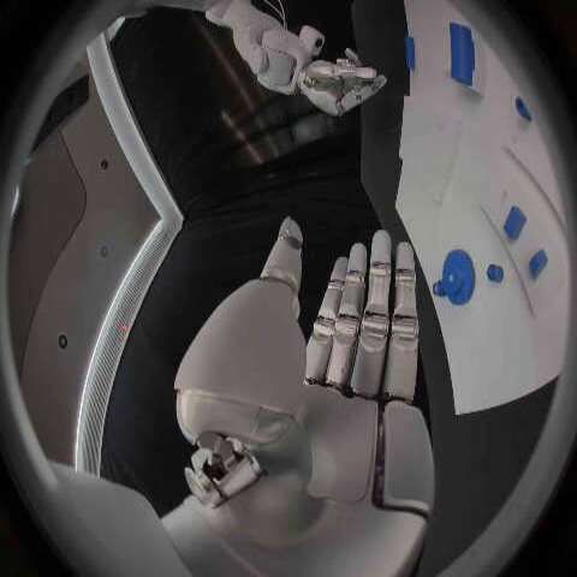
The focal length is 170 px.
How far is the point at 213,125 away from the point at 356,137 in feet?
3.358

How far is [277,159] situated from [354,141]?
1.780 ft

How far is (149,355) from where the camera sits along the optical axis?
0.798 metres

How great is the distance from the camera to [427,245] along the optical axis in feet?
0.763

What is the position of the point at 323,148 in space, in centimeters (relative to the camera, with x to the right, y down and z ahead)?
(22.0, -75.1, 92.1)

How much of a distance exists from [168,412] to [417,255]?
1083 millimetres

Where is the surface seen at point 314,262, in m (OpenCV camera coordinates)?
(0.110, -0.099, 0.760)

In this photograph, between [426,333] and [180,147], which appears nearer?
[426,333]

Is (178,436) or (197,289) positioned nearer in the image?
(178,436)

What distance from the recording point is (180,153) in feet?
3.503

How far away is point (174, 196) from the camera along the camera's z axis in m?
1.378

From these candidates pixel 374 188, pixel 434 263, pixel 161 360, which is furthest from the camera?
pixel 161 360

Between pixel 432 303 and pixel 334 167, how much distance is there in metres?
1.028

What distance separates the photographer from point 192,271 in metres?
1.025

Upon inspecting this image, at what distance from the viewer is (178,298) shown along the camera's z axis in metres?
0.946

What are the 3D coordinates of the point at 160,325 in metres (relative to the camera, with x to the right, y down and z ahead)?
(-0.892, 0.200, 0.890)

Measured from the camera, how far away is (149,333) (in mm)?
889

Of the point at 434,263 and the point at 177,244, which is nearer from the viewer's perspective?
the point at 434,263

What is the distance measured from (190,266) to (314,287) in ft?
3.050

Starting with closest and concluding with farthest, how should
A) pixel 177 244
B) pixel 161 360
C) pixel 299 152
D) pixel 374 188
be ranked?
pixel 374 188 < pixel 161 360 < pixel 299 152 < pixel 177 244

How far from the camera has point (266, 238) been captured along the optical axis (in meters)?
0.934

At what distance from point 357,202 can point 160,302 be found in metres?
1.483

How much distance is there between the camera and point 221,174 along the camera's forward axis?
116.9 cm
